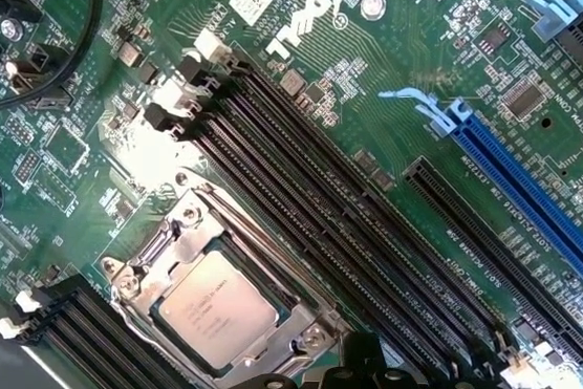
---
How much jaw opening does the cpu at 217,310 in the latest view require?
~4.0cm.

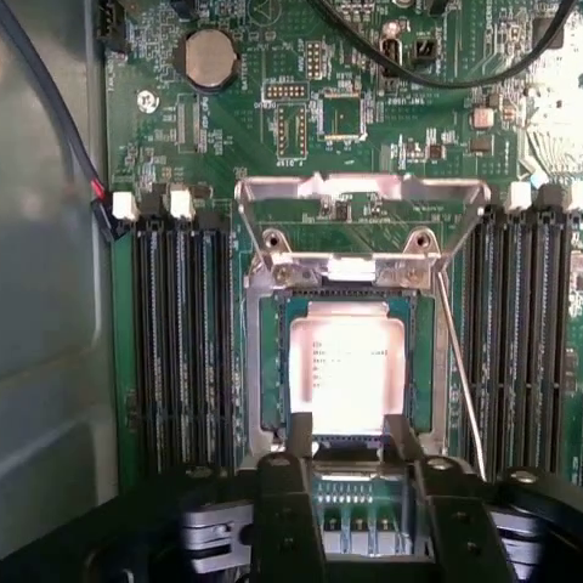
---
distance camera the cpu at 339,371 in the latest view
~17.8cm.

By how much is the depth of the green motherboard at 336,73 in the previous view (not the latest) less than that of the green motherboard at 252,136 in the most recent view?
3.8cm.

